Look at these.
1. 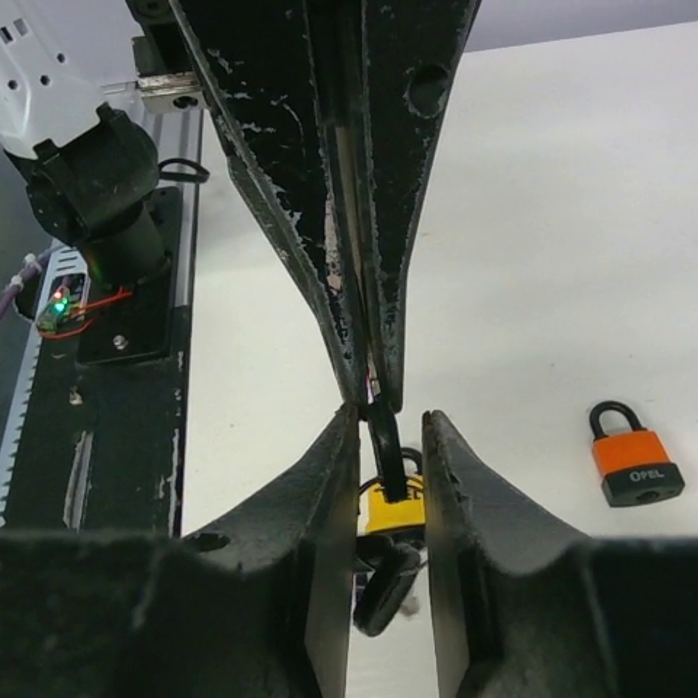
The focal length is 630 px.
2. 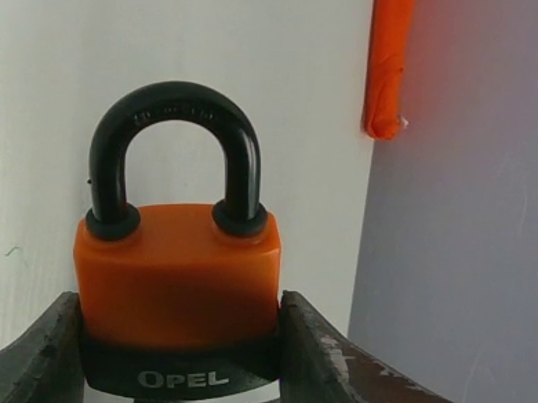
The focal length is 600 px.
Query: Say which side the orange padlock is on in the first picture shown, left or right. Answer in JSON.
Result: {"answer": "right"}
